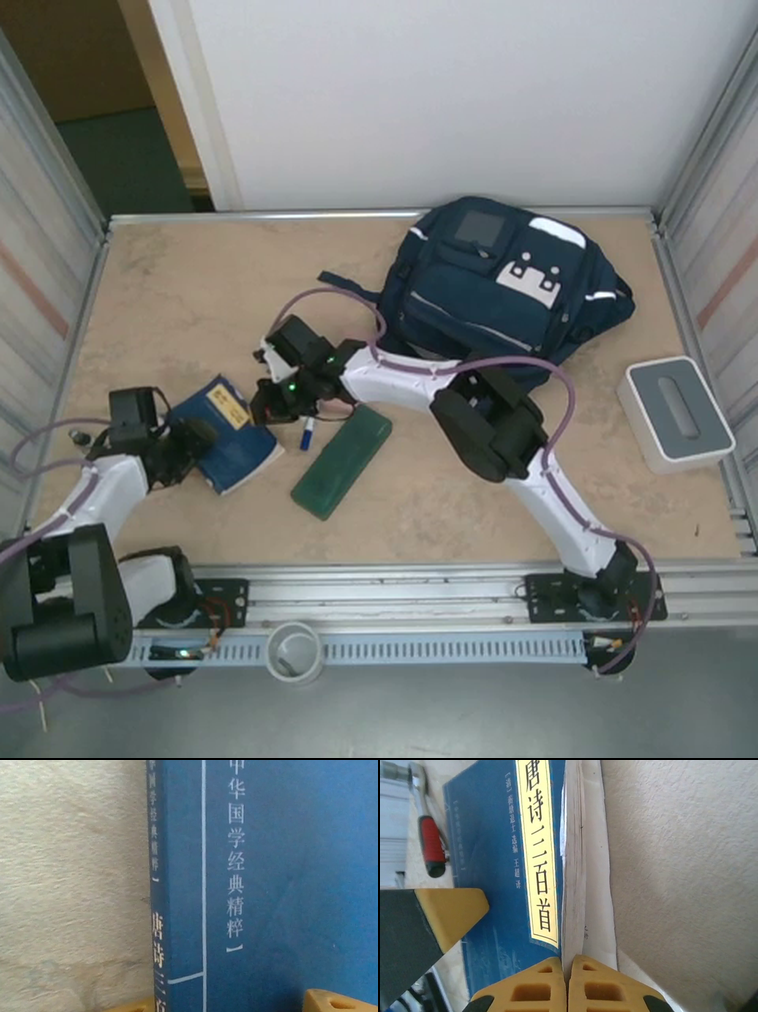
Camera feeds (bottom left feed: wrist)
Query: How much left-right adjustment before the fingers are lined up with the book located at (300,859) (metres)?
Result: Right by 0.017 metres
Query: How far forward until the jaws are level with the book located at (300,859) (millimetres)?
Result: 9 millimetres
